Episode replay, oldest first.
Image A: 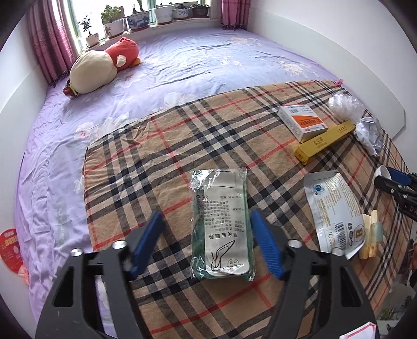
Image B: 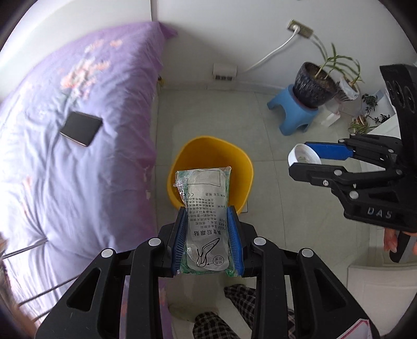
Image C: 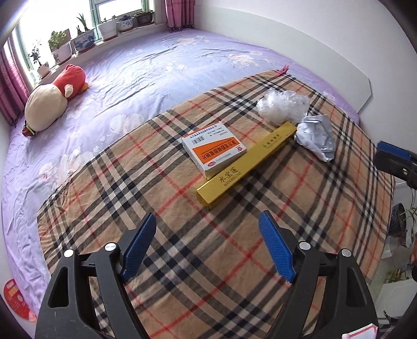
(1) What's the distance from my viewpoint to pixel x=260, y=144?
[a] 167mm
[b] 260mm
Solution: a
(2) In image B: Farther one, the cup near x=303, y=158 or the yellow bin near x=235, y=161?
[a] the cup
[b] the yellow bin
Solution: b
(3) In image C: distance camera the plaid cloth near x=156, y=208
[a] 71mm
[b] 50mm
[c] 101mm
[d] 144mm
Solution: d
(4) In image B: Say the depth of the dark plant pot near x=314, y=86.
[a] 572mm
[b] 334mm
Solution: a
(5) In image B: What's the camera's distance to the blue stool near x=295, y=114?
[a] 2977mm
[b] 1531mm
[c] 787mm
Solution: c
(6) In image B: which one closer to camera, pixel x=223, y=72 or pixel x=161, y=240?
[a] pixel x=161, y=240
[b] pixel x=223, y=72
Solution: a
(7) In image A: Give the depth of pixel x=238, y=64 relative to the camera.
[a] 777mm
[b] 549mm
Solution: a
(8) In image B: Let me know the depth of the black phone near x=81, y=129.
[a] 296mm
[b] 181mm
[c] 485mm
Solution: a
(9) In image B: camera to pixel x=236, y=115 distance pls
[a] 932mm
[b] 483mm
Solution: a
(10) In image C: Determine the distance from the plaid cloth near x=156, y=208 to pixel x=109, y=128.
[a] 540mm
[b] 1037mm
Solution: a
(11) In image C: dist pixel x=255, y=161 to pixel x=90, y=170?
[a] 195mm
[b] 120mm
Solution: a
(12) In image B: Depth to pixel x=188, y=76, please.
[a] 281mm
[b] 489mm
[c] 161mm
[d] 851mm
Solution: d
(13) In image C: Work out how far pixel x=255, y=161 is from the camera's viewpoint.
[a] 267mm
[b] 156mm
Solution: b
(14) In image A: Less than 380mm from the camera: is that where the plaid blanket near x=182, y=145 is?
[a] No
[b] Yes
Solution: b
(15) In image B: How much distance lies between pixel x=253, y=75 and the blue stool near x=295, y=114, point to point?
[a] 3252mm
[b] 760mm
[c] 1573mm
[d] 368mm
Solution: d
